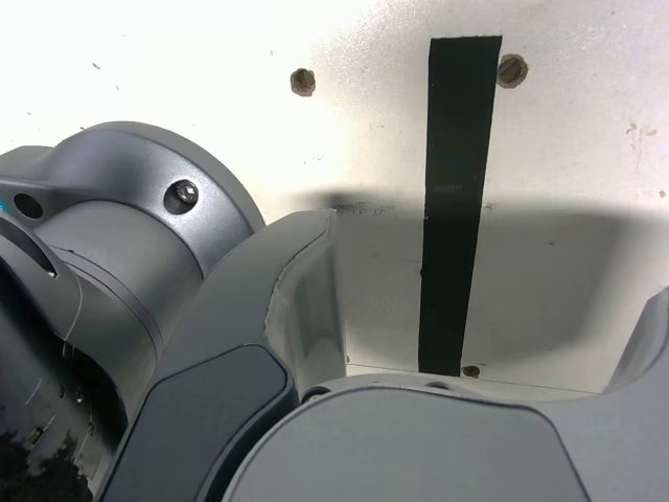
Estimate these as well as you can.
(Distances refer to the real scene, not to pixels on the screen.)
Going straight from the point at (393, 451) to the point at (211, 147) covers 13 centimetres.
The distance separating the point at (352, 306) and the point at (489, 293) is roughly 6 centimetres.
The point at (393, 451) appears at a camera distance of 5 centimetres.
The estimated depth of the point at (489, 293) from the camera is 17 centimetres.
